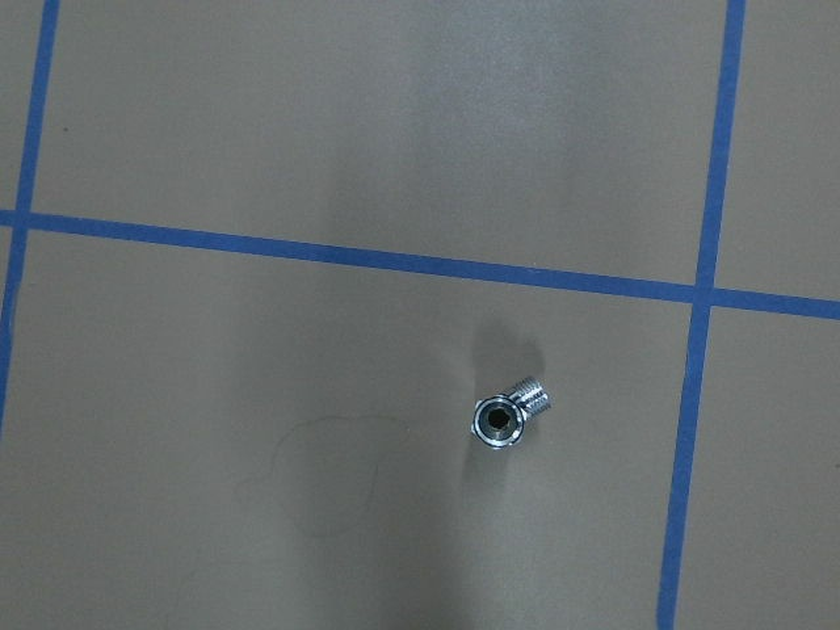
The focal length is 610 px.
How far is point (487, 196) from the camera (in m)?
0.34
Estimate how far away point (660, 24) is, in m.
0.34
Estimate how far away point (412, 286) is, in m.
0.35
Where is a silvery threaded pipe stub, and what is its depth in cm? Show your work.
Position in the image: (500, 416)
Edge pixels: (500, 393), (520, 435)
Span in the image = sqrt((520 - 500)^2 + (435 - 393)^2) = 47 px
Actual span ≈ 2.1 cm
Distance = focal length * actual span / span in the image = 610 * 2.1 / 47 = 27.3 cm
